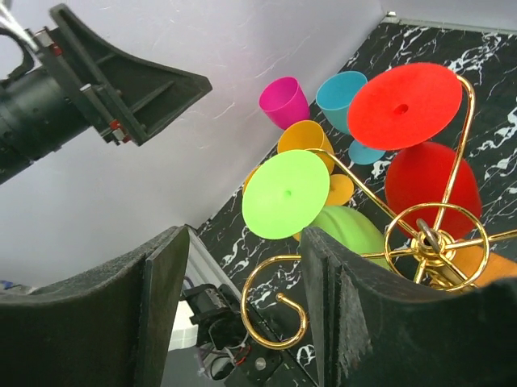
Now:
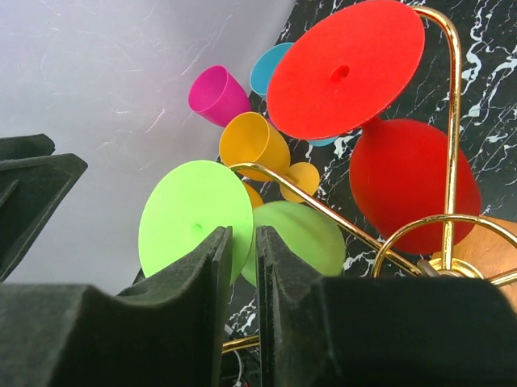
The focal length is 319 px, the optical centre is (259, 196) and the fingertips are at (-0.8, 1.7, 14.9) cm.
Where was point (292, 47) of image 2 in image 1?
[367, 83]
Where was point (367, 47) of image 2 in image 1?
[420, 96]
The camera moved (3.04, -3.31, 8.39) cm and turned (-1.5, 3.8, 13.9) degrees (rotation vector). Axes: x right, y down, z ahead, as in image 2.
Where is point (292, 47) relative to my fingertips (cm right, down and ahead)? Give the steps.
Match in image 1: (367, 83)
Lens distortion: too large to triangulate
Estimated depth ≈ 16.4 cm
Right of the camera = (x - centre x) * depth / focal length = (292 - 259) * 16.4 / 319 = 1.7 cm
Down from the camera = (y - centre y) * depth / focal length = (47 - 196) * 16.4 / 319 = -7.7 cm
From the fingertips = (right, down, depth) - fingertips = (1.7, -7.7, 16.4) - (-0.8, 1.7, 14.9) = (2.5, -9.4, 1.5) cm
Between the fingers? no
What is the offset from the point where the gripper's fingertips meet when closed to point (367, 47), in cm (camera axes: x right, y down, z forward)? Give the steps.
Match in image 1: (420, 96)
Lens distortion: small, but the shift is too small to rely on once the turn is undone
Estimated depth ≈ 14.0 cm
Right of the camera = (x - centre x) * depth / focal length = (367 - 259) * 14.0 / 319 = 4.7 cm
Down from the camera = (y - centre y) * depth / focal length = (47 - 196) * 14.0 / 319 = -6.5 cm
From the fingertips = (right, down, depth) - fingertips = (4.7, -6.5, 14.0) - (-0.8, 1.7, 14.9) = (5.5, -8.2, -0.9) cm
Between the fingers? no
